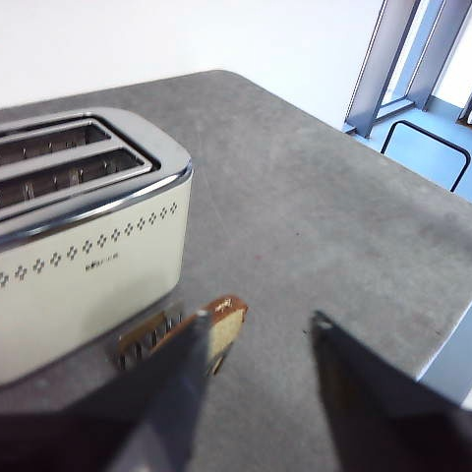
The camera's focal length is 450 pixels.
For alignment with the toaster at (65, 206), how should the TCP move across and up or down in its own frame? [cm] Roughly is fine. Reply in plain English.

Aligning the claw with the toaster at (65, 206) in gripper coordinates takes 15 centimeters to the left and 3 centimeters down.

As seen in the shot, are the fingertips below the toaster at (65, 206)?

Yes.

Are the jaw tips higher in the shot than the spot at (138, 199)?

No.

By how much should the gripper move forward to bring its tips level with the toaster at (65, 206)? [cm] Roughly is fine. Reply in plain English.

The remaining forward travel before the fingers are even with the toaster is 22 centimeters.

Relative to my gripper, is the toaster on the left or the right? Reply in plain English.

To line up with the toaster, the gripper must shift left.

